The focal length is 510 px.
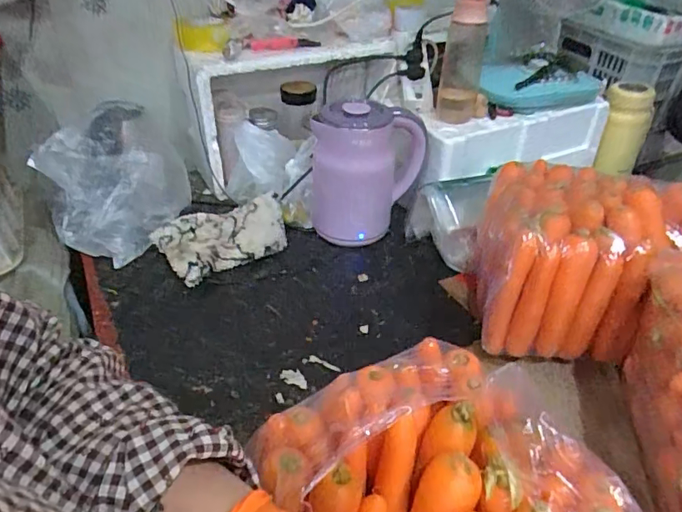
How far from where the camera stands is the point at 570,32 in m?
1.38

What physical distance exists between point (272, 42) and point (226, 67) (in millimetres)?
111

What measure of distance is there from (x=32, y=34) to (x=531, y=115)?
0.95 m

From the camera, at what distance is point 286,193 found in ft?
3.28

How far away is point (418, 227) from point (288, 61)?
1.393 ft

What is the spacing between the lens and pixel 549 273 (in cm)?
62.7

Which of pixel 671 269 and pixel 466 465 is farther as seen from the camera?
pixel 671 269

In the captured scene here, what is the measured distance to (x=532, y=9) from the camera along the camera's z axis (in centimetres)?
102.2

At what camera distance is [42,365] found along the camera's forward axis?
307 millimetres

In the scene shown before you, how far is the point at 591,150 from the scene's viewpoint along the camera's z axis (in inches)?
42.61

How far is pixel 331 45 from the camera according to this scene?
1061mm

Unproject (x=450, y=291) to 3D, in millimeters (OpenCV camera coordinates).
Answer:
(182, 59, 840)

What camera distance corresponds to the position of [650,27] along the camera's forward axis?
1099mm

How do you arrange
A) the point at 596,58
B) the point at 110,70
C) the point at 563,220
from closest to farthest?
the point at 563,220, the point at 110,70, the point at 596,58

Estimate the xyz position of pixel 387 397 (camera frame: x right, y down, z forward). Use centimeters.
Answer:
(3.8, 11.7, 41.9)

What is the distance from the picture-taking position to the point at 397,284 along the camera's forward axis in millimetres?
884

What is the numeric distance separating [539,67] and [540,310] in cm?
62.8

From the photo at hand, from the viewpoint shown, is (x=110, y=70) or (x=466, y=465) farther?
(x=110, y=70)

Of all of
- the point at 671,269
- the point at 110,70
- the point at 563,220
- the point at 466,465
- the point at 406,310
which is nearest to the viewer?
the point at 466,465

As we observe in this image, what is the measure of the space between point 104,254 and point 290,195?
1.172 feet

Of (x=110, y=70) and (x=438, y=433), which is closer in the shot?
(x=438, y=433)

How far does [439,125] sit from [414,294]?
34.6 centimetres

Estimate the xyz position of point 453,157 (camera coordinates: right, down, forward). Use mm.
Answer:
(209, -184, 946)
